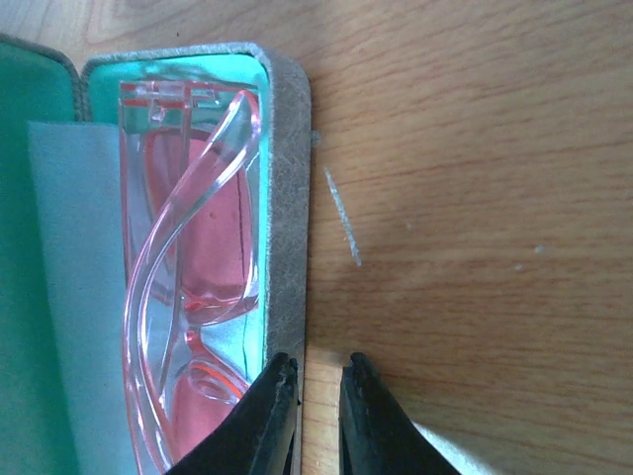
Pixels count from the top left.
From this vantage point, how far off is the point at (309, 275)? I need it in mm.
100 millimetres
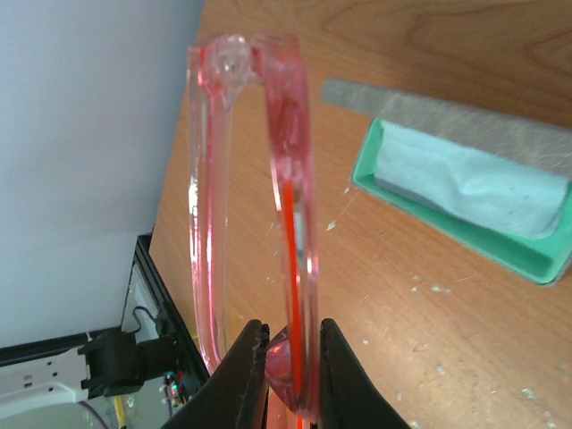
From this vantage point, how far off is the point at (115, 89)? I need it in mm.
620 millimetres
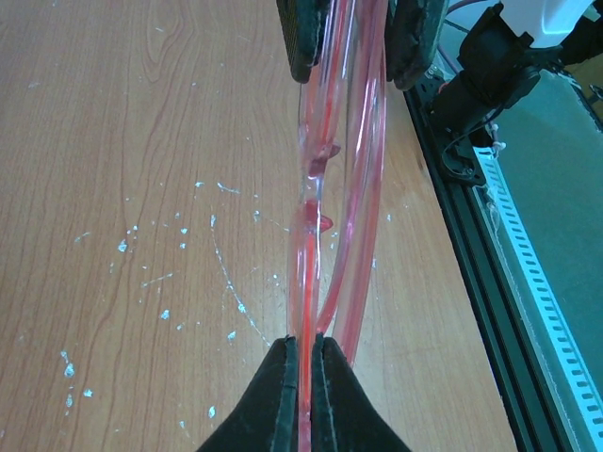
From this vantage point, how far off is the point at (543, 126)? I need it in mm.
652 millimetres
